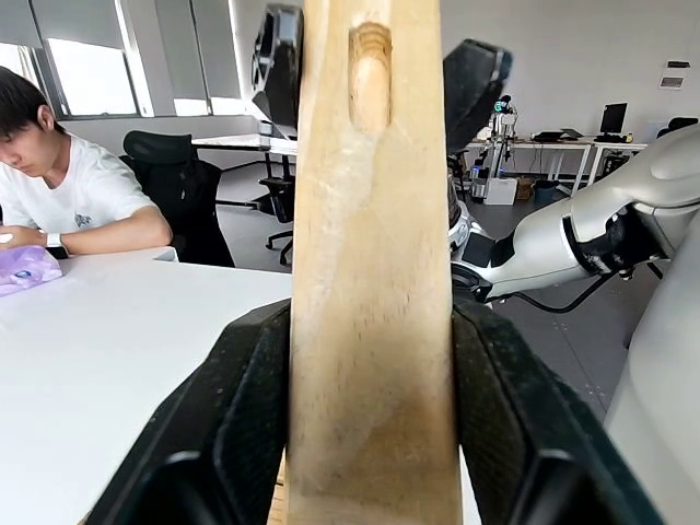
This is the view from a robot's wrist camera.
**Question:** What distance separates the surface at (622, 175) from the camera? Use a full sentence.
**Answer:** The surface at (622, 175) appears at a camera distance of 11.3 in.

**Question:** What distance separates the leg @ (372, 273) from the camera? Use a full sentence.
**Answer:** The leg @ (372, 273) appears at a camera distance of 2.9 in.

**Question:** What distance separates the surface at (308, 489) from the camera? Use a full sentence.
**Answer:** The surface at (308, 489) appears at a camera distance of 2.8 in.

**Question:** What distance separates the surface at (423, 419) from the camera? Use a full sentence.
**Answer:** The surface at (423, 419) appears at a camera distance of 2.8 in.

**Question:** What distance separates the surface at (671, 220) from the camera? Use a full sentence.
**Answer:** The surface at (671, 220) appears at a camera distance of 10.2 in.

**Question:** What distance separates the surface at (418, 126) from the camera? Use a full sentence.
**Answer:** The surface at (418, 126) appears at a camera distance of 3.2 in.

